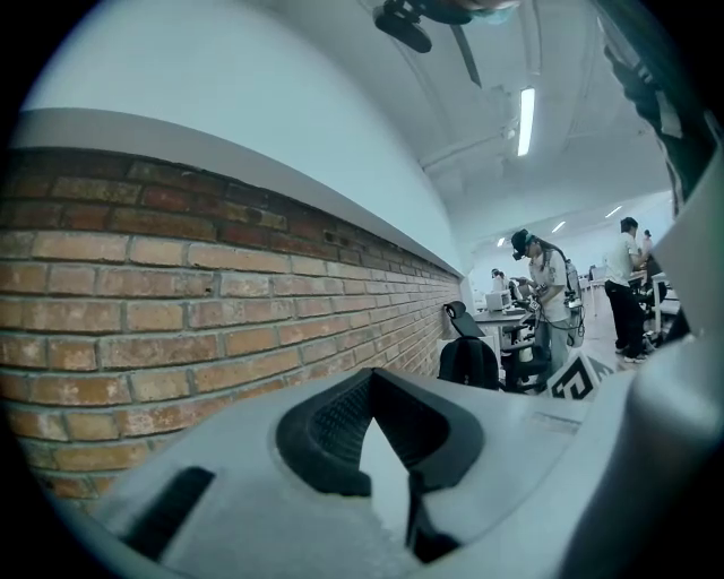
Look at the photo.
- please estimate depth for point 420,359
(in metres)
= 0.941
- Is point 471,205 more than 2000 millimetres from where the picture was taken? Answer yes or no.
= Yes
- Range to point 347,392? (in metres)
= 0.082
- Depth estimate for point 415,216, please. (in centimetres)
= 96.3
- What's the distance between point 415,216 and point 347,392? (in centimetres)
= 105.6
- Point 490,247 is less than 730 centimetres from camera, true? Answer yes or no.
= Yes
